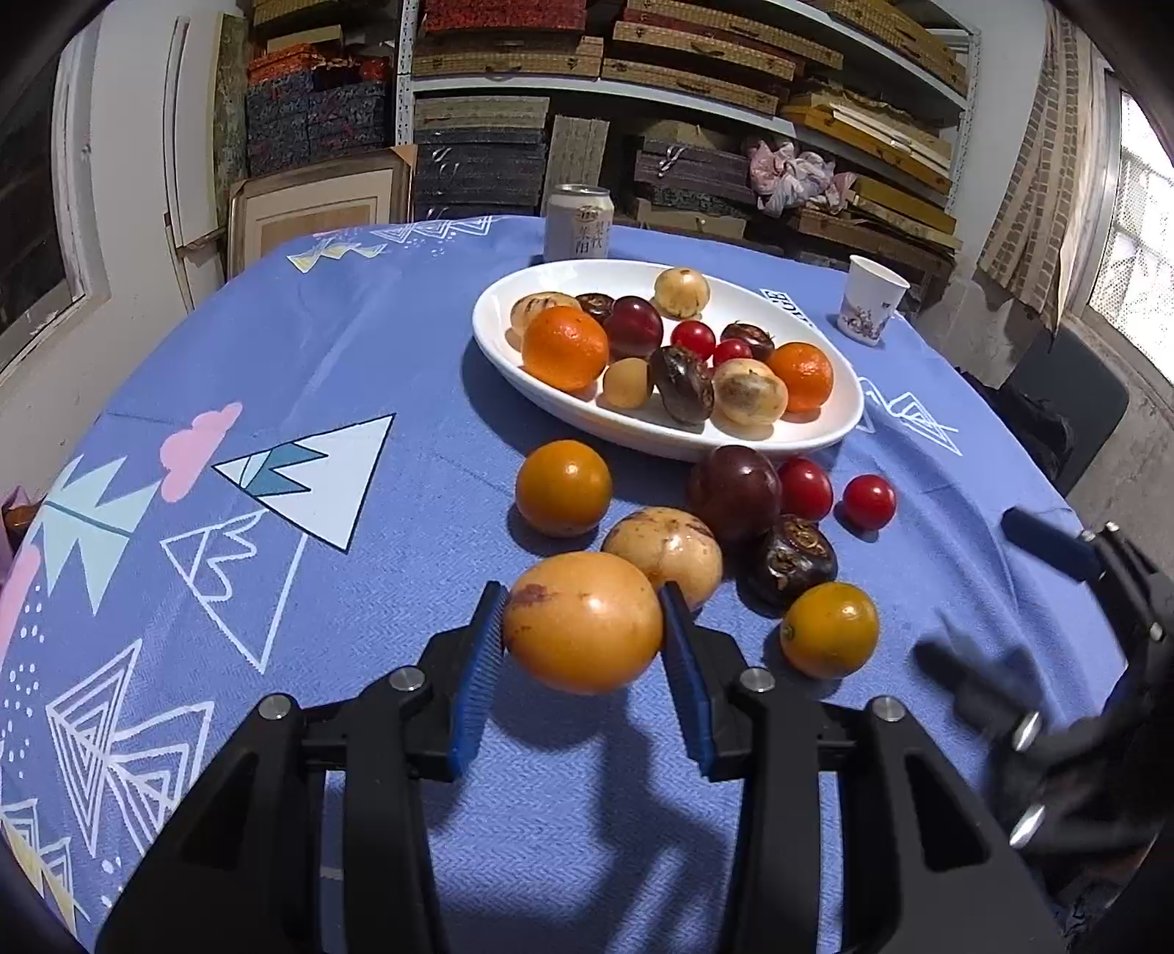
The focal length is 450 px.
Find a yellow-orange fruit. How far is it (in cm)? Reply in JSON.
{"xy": [582, 622], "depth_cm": 10.0}
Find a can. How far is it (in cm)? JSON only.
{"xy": [580, 222], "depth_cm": 36.9}
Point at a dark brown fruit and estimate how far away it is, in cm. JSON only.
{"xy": [795, 560], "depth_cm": 16.4}
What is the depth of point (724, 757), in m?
0.063
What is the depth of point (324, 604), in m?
0.151
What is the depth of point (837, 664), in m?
0.132
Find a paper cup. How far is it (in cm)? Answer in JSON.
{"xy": [874, 299], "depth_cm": 37.1}
